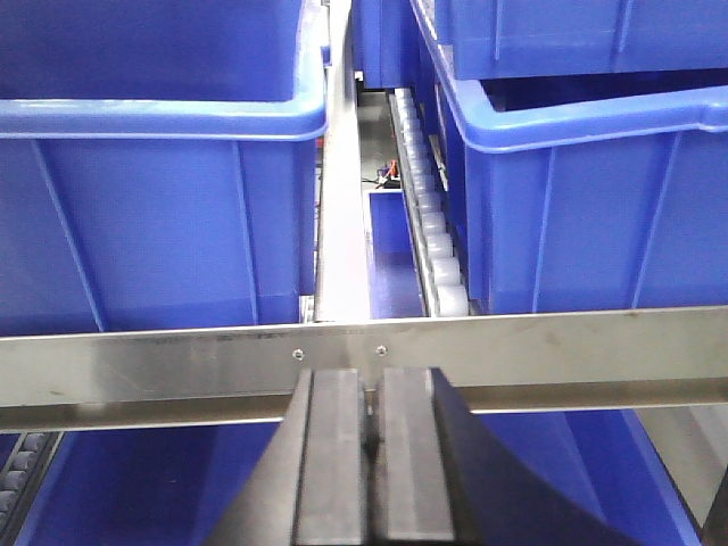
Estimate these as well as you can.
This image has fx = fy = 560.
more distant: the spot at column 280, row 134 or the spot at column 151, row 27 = spot at column 151, row 27
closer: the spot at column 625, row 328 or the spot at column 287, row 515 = spot at column 287, row 515
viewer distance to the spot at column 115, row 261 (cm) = 34.7
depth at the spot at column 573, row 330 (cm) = 38.2
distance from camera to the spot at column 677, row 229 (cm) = 34.5
